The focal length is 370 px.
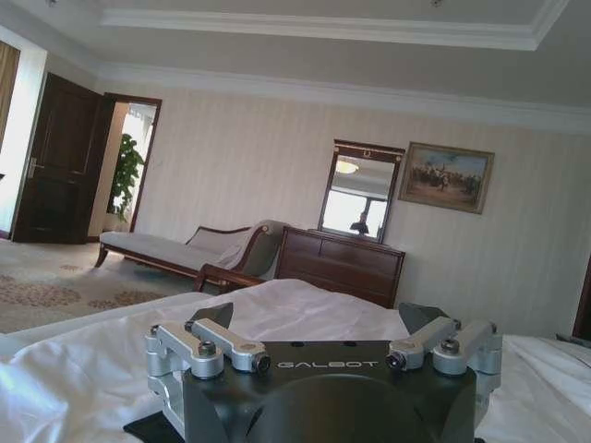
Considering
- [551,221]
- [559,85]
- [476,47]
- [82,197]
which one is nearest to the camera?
[476,47]

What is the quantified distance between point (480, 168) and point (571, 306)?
1461 millimetres

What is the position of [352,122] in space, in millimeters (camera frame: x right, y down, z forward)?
(592, -1092, 3837)

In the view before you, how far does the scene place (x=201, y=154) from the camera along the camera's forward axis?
169.40 inches

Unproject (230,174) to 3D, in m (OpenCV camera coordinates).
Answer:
(-0.752, -0.587, 4.190)

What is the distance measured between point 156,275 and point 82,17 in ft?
8.70

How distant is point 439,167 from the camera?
3.57m

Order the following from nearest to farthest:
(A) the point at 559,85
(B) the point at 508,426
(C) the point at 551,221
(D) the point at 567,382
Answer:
(B) the point at 508,426, (D) the point at 567,382, (A) the point at 559,85, (C) the point at 551,221

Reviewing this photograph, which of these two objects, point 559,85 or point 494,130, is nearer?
point 559,85

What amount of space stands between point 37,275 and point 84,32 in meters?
2.65

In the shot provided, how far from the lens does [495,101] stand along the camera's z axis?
3439 mm

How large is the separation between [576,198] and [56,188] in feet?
18.01

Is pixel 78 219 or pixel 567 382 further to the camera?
pixel 78 219

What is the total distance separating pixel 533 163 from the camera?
3.35 metres

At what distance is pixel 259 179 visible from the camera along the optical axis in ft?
13.42

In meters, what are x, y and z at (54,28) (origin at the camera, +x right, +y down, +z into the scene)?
(-2.643, -2.165, 3.970)

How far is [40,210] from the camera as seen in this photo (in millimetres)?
4207

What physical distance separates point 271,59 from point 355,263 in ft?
7.08

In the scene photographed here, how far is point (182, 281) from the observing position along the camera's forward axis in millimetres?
3864

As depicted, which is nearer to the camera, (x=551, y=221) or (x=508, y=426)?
(x=508, y=426)

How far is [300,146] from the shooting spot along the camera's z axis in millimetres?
3978

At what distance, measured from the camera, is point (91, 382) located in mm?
578

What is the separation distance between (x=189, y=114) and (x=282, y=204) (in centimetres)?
162.0
